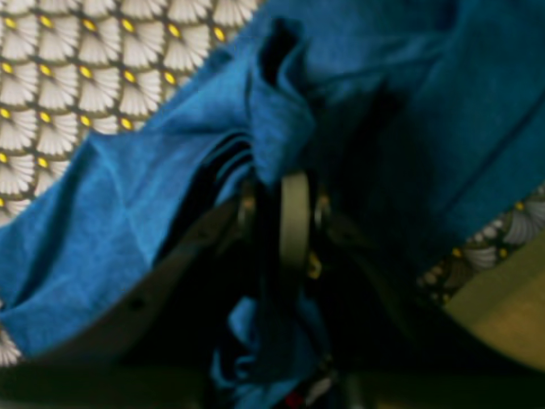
In this image, the depth of pixel [379, 25] is roughly 0.152 metres.
Pixel [237, 36] has a depth from the camera of 0.170 metres.
From the lens, pixel [529, 23] is about 0.138 metres away.
The distance from the camera to pixel [456, 28] comes out to 0.144 metres.
Pixel [214, 221] sits 0.093 metres from the camera.
Out of pixel [22, 120] and pixel [402, 82], closest to the camera is pixel [402, 82].
